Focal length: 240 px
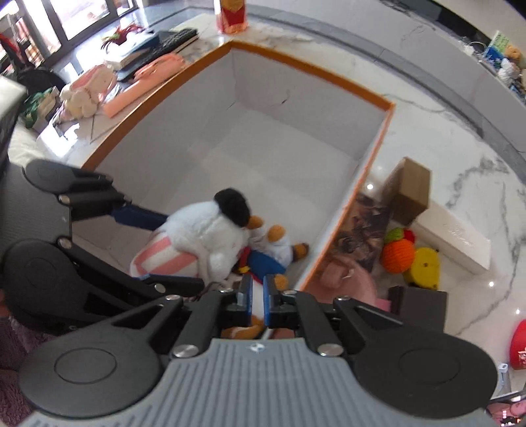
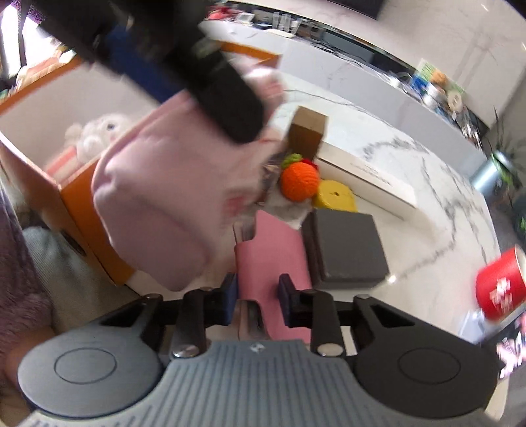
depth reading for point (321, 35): 1455mm
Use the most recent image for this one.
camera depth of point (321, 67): 1423mm
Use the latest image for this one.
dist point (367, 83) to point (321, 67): 328mm
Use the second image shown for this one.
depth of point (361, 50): 1421mm
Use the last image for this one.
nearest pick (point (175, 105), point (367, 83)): Point (175, 105)
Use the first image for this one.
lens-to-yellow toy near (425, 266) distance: 246mm
